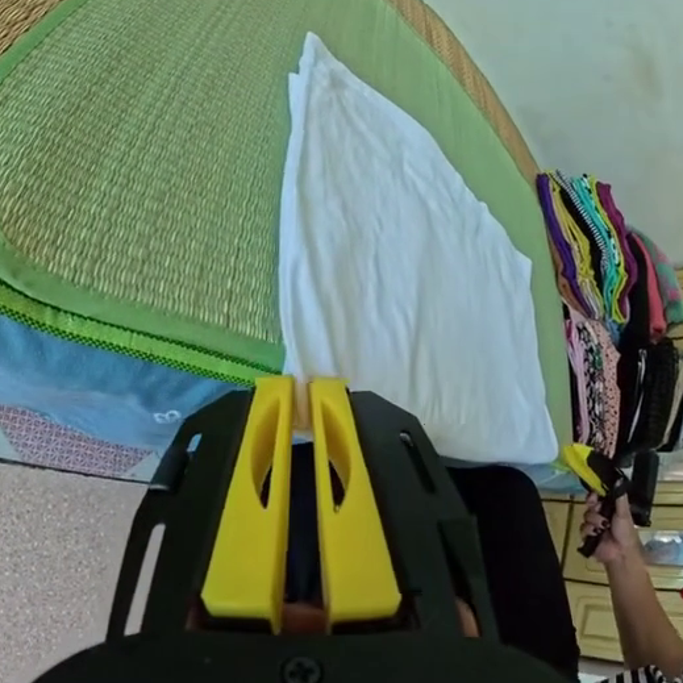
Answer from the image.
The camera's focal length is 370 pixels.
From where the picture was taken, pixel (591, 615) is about 152.8cm away.
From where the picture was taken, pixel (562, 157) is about 140.1cm away.
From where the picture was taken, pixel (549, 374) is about 94.2cm away.
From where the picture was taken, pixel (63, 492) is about 67.3cm away.
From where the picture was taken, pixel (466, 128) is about 80.5cm away.
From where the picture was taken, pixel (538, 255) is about 106.9cm away.
